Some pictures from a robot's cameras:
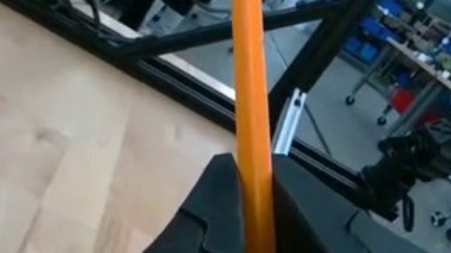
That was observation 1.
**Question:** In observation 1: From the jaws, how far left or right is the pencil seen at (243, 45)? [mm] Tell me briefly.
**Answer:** 4 mm left or so.

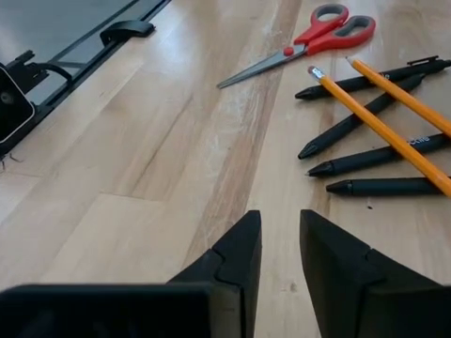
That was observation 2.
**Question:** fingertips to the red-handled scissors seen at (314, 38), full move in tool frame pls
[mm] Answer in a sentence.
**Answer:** Go 53 mm right, 73 mm up and 231 mm forward.

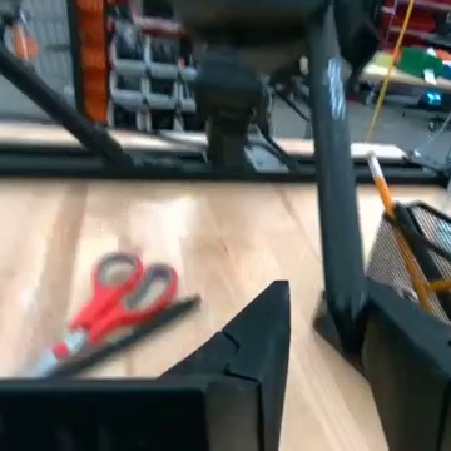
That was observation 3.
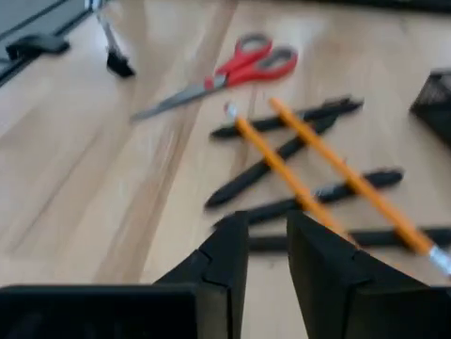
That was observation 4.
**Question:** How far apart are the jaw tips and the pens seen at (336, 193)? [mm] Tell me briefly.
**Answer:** roughly 104 mm

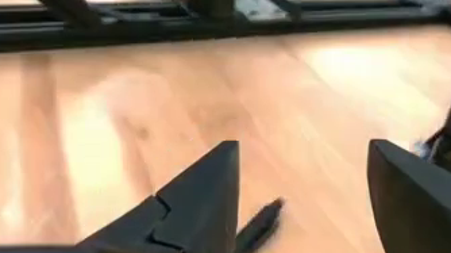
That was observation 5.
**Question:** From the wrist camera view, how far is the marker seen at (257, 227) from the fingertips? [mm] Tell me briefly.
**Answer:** approx 154 mm

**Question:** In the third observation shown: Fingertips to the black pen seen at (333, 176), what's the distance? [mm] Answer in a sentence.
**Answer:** It measures 33 mm.

